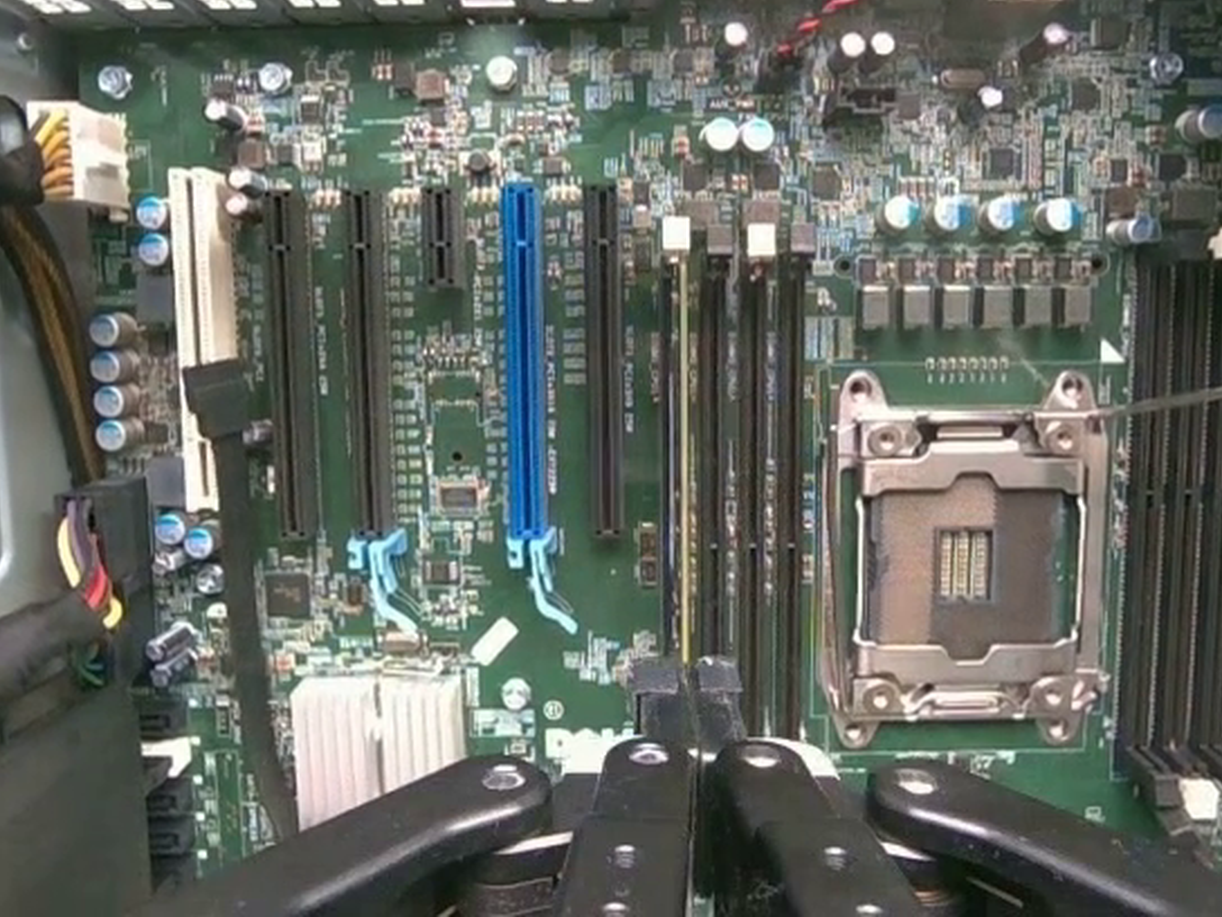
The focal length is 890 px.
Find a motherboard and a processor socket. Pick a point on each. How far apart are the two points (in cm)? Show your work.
Motherboard: pixel (621, 416), depth ≈ 23.2 cm
Processor socket: pixel (962, 547), depth ≈ 23.7 cm
Gap across the image ≈ 9.8 cm
Depth gap = 23.7 - 23.2 = 0.5 cm
Straight-line distance = sqrt(gap across the image^2 + depth gap^2) = sqrt(9.8^2 + 0.5^2) = 9.8 cm
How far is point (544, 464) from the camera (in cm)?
23.4
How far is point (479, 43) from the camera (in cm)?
22.8
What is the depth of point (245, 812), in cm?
24.8
